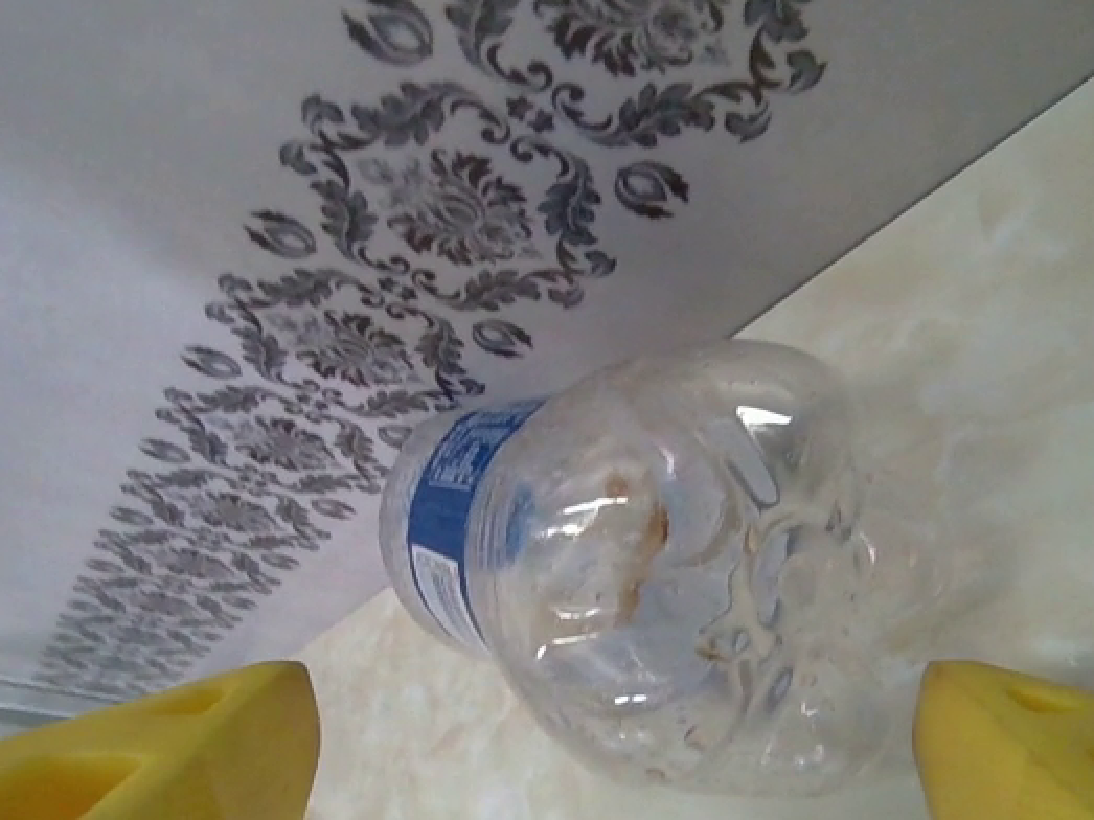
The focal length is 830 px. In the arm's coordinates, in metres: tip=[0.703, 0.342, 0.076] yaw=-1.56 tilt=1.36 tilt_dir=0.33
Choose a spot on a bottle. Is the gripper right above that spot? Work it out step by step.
Bottle: pixel (641, 540)
Spot straight below the gripper: (923, 784)
Error right in the image ≈ 0.004 m
Error up in the image ≈ 0.020 m
Image right, in the arm's axes = (cos(yaw), sin(yaw)) = (cos(-1.56), sin(-1.56)) = (0.011, -1.000)
Image up, in the arm's axes = (-sin(yaw), cos(yaw)) = (1.000, 0.011)
Move = error right * image right + error up * image up = 0.004 * (0.011, -1.000) + 0.020 * (1.000, 0.011) = (0.020, -0.004) m
New position = tip + move = (0.703, 0.342) + (0.020, -0.004) = (0.723, 0.338) m
Length of the move = sqrt(0.020^2 + (-0.004)^2) = 0.02040 m
Lined up (within 0.02 m)? 0.02040 >= 0.02, so no
